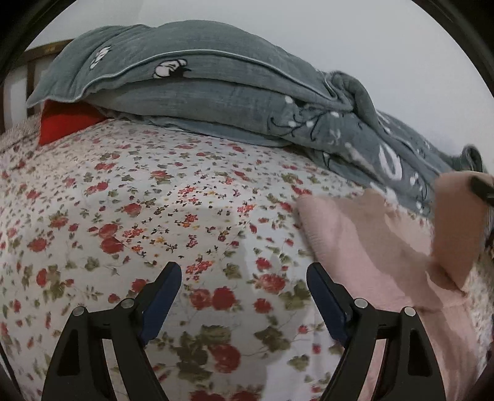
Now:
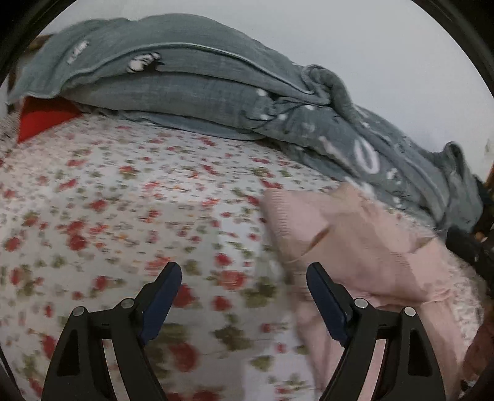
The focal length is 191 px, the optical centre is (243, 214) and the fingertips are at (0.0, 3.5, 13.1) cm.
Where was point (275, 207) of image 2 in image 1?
[307, 213]
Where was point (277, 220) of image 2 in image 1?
[310, 226]
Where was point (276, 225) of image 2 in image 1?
[310, 231]
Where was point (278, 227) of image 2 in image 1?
[312, 232]
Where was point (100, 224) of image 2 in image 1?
[135, 227]
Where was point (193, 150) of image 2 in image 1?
[223, 156]
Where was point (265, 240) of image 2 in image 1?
[300, 245]
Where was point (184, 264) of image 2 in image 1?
[224, 267]
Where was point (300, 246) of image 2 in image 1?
[331, 251]
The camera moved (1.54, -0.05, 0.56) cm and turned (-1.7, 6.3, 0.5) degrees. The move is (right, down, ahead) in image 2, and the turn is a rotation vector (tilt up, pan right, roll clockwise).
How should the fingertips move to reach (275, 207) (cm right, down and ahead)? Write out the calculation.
In image 1: (307, 213)
Lens distortion: too large to triangulate
Depth by eye ≈ 19.9 cm
Right of the camera = (x − centre x) × depth ÷ focal length = (275 − 243) × 19.9 ÷ 191 = 3.3 cm
Down from the camera = (y − centre y) × depth ÷ focal length = (207 − 214) × 19.9 ÷ 191 = -0.7 cm
From the fingertips = (right, down, depth) − fingertips = (3.3, -0.7, 19.9) − (0.0, 3.5, 13.1) = (3.3, -4.2, 6.8) cm
Between the fingers? no
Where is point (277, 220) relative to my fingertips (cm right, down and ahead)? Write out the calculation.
In image 1: (310, 226)
Lens distortion: too large to triangulate
Depth by eye ≈ 19.0 cm
Right of the camera = (x − centre x) × depth ÷ focal length = (277 − 243) × 19.0 ÷ 191 = 3.4 cm
Down from the camera = (y − centre y) × depth ÷ focal length = (220 − 214) × 19.0 ÷ 191 = 0.6 cm
From the fingertips = (right, down, depth) − fingertips = (3.4, 0.6, 19.0) − (0.0, 3.5, 13.1) = (3.4, -2.9, 5.9) cm
Between the fingers? no
